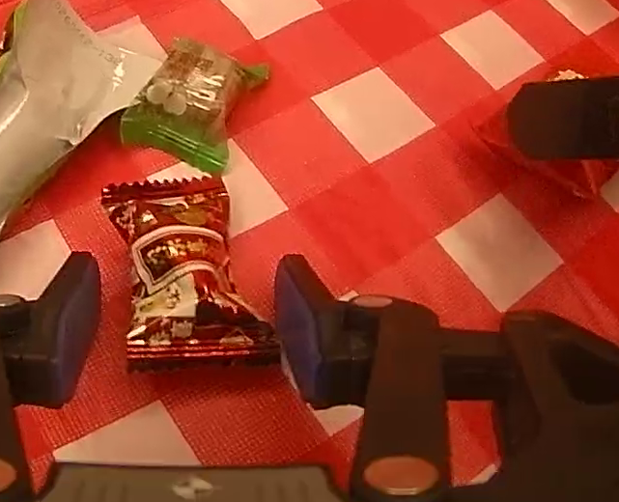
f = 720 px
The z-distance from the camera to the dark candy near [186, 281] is 14.5 cm.
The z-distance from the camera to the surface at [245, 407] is 16.1 cm.
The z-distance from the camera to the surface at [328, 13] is 22.8 cm.
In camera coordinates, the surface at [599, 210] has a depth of 20.4 cm.
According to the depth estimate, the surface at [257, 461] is 15.6 cm from the camera.
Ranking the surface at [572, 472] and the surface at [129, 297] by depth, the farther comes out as the surface at [129, 297].
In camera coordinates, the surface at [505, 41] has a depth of 23.4 cm.
